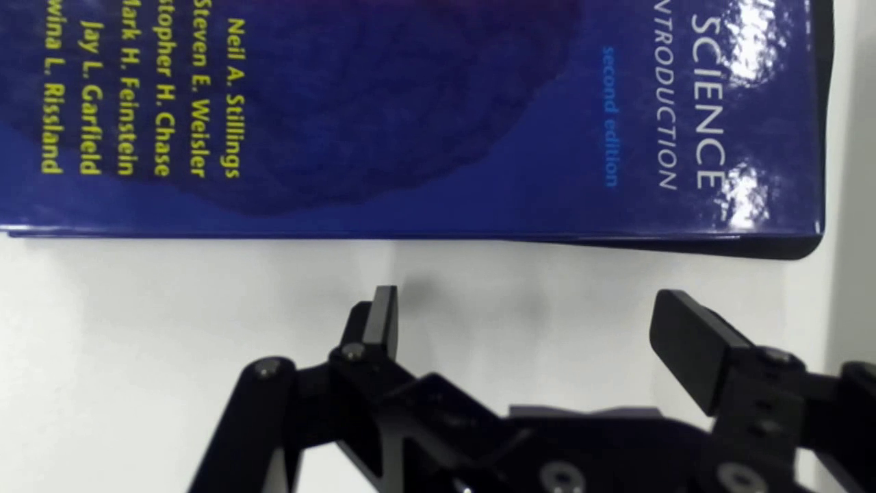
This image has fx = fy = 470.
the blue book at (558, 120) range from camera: 13.9 centimetres
